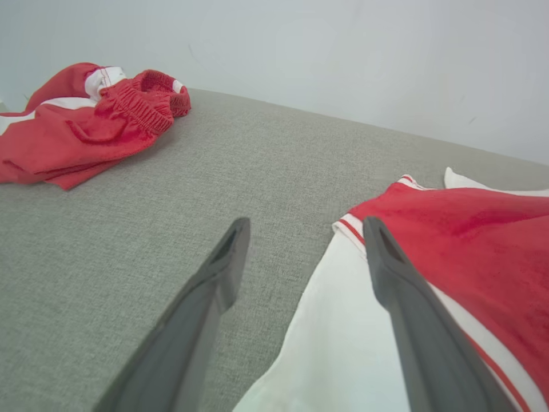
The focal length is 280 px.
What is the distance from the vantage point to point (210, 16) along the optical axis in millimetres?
571

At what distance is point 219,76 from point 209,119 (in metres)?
0.322

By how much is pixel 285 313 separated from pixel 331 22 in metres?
0.551

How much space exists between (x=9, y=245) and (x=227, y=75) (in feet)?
1.767

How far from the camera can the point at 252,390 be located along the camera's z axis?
0.137m

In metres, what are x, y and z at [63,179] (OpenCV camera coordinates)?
(-0.172, -0.022, 0.239)

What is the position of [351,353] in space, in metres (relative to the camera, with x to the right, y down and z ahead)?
(0.043, 0.082, 0.143)

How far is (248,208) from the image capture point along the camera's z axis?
229 mm

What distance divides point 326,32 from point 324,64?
0.057 metres

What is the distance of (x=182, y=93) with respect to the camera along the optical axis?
0.366 metres

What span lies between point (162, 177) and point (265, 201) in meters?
0.096

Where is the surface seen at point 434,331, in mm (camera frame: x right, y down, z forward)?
(39, 30, 61)

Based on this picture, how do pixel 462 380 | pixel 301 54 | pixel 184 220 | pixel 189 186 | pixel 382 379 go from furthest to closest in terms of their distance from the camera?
pixel 301 54, pixel 189 186, pixel 184 220, pixel 382 379, pixel 462 380

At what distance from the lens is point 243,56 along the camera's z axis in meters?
0.595

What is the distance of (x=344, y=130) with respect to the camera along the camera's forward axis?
37.8 centimetres

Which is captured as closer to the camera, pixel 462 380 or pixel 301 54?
pixel 462 380

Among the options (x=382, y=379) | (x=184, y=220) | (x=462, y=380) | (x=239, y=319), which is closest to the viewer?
(x=462, y=380)

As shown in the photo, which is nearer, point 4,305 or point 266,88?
point 4,305

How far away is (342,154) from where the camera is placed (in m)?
0.310

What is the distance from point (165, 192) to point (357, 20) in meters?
0.490

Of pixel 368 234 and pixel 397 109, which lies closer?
pixel 368 234

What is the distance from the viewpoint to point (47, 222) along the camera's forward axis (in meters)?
0.212

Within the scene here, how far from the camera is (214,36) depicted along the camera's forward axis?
23.19 inches
